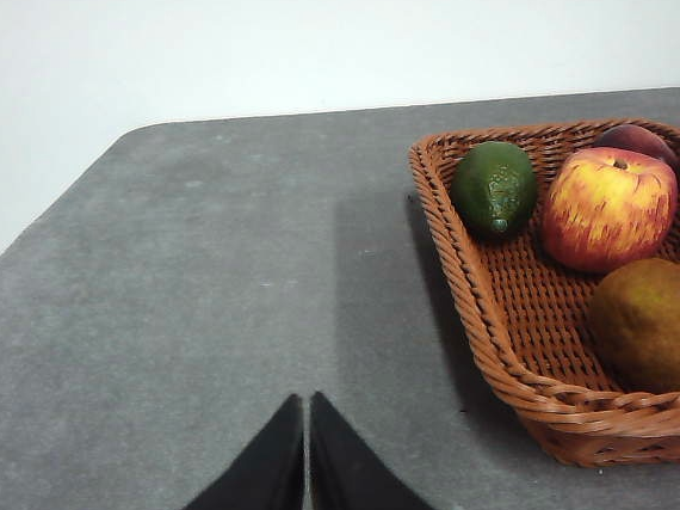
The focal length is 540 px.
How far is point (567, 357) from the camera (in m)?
0.28
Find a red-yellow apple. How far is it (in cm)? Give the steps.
Position in the image: (610, 207)
Edge pixels: (593, 271), (623, 150)
Span in the image = sqrt((623 - 593)**2 + (271 - 150)**2) = 125 px
Physical span ~ 7.3 cm
Depth = focal length * physical span / span in the image = 540 * 7.3 / 125 = 31.5 cm
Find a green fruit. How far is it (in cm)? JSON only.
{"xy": [493, 191], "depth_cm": 34.7}
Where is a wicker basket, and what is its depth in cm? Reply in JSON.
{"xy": [521, 305], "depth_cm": 31.6}
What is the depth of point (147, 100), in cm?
70.7
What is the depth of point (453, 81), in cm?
68.8
